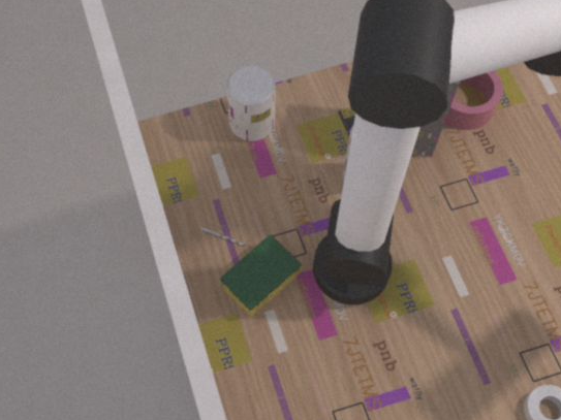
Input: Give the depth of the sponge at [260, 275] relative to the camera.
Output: 1.150 m
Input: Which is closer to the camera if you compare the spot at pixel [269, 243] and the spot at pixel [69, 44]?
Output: the spot at pixel [269, 243]
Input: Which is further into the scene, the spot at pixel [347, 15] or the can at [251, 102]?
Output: the spot at pixel [347, 15]
